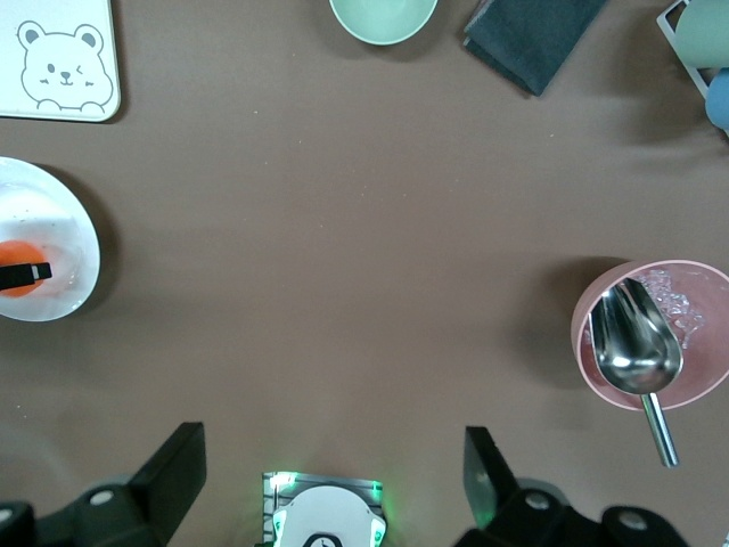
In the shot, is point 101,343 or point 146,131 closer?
point 146,131

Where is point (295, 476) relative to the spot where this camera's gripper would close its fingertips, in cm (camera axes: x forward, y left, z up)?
(55.7, 10.7, -27.1)

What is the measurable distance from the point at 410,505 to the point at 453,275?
402mm

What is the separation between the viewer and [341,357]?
0.65 meters

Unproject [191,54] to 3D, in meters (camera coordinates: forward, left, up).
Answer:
(0.539, 0.217, 0.273)

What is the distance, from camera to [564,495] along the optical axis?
709 millimetres

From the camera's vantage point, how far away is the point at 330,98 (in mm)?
549

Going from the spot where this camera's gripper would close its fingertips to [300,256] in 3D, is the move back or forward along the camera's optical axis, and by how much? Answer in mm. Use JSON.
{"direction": "forward", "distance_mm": 447}

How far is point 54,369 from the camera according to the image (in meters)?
0.68

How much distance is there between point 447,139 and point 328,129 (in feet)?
0.49

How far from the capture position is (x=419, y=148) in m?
0.56

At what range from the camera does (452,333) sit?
0.64m

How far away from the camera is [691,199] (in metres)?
0.57

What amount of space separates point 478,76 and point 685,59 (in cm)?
22.0

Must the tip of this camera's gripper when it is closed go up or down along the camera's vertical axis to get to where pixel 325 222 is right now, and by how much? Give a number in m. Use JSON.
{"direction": "up", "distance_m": 0.131}

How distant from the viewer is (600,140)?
1.805 feet

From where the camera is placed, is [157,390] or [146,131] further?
[157,390]

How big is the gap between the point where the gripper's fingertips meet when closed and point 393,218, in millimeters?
449

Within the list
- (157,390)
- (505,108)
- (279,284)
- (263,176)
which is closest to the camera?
(505,108)

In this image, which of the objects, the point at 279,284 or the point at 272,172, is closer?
the point at 272,172

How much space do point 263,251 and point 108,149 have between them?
241mm

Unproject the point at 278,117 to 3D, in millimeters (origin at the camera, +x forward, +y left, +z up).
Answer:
(557, 113, 200)

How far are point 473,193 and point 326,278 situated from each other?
0.23 metres

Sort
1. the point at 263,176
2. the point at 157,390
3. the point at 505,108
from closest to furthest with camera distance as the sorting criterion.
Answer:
the point at 505,108, the point at 263,176, the point at 157,390

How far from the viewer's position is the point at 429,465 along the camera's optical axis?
0.70 m

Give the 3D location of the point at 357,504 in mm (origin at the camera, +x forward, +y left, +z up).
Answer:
(705, 17, -368)

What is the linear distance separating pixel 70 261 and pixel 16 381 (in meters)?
0.24
